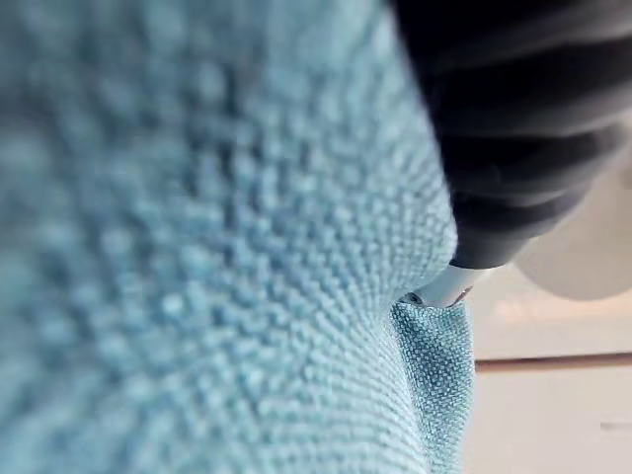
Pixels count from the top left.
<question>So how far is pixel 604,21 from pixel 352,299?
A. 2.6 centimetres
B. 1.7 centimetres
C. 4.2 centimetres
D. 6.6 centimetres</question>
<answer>D</answer>
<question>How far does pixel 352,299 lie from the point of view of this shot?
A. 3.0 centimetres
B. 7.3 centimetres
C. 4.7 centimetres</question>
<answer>B</answer>
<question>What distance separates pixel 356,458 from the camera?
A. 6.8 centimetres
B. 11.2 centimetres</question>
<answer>A</answer>
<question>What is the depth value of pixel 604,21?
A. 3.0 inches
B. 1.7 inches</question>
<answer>B</answer>
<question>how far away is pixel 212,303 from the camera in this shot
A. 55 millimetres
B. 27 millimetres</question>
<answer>A</answer>
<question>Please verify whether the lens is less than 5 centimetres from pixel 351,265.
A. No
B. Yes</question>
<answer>A</answer>
